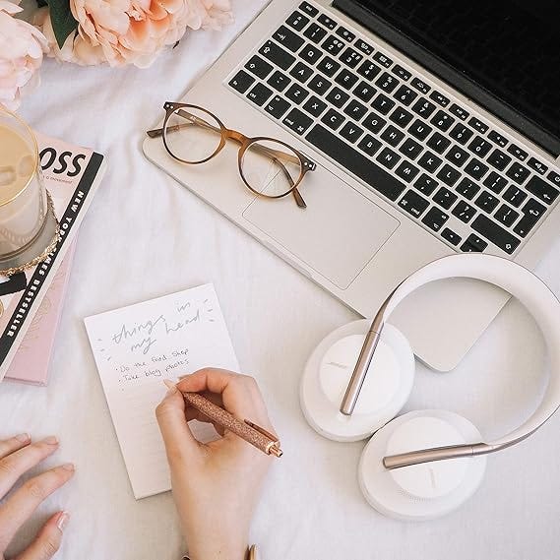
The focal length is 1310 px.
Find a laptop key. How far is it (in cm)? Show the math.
Location: (355, 162)
Endpoints: (310, 131), (400, 194)
Size in pixels = sqrt((400 - 310)**2 + (194 - 131)**2) = 110 px
Actual size ~ 10.2 cm
Distance from the camera = focal length * actual size / size in pixels = 1310 * 10.2 / 110 = 121.5 cm
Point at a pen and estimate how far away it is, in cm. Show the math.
Location: (234, 424)
Endpoints: (165, 383), (281, 452)
Size in pixels = sqrt((281 - 165)**2 + (452 - 383)**2) = 135 px
Actual size ~ 11.2 cm
Distance from the camera = focal length * actual size / size in pixels = 1310 * 11.2 / 135 = 108.7 cm
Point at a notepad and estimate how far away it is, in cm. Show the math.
Location: (154, 361)
Endpoints: (134, 495), (177, 292)
Size in pixels = sqrt((177 - 134)**2 + (495 - 292)**2) = 208 px
Actual size ~ 18.8 cm
Distance from the camera = focal length * actual size / size in pixels = 1310 * 18.8 / 208 = 118.4 cm
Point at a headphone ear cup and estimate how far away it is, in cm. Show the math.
Location: (425, 476)
Endpoints: (363, 494), (481, 437)
Size in pixels = sqrt((481 - 363)**2 + (494 - 437)**2) = 131 px
Actual size ~ 11.2 cm
Distance from the camera = focal length * actual size / size in pixels = 1310 * 11.2 / 131 = 112.0 cm
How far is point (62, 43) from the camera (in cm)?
119.5
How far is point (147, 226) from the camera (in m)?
1.23
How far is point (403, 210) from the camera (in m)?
1.21
